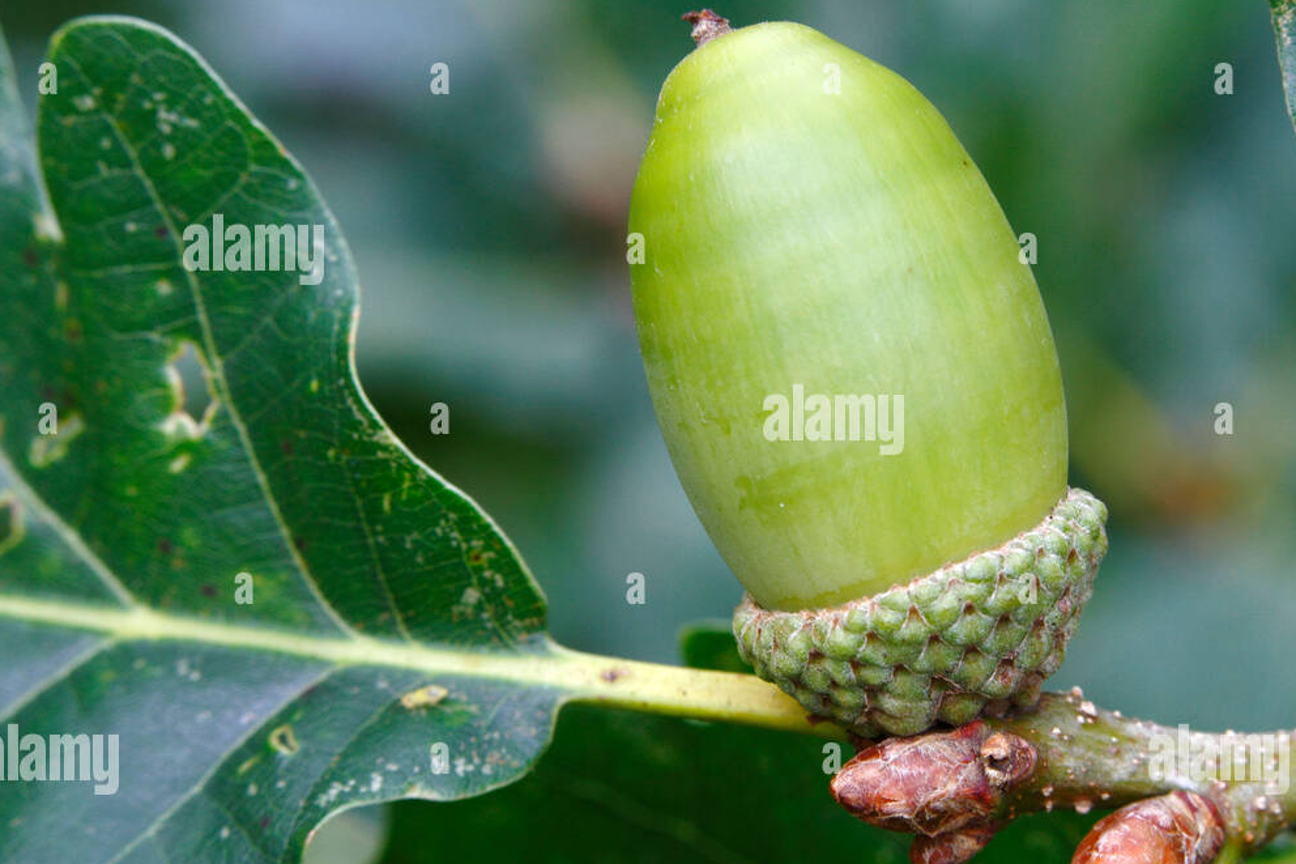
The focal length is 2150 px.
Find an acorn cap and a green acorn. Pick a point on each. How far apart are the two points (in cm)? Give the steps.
Acorn cap: pixel (937, 631), depth ~ 8.6 cm
Green acorn: pixel (857, 383), depth ~ 8.3 cm
Difference across the image ~ 1.0 cm
Depth difference = 8.6 - 8.3 = 0.3 cm
Distance = sqrt(difference across the image**2 + depth difference**2) = sqrt(1.0**2 + 0.3**2) = 1.0 cm
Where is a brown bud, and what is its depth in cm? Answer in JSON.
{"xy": [934, 779], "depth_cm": 8.6}
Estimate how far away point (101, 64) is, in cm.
9.4
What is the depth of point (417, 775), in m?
0.10
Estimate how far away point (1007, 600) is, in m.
0.09
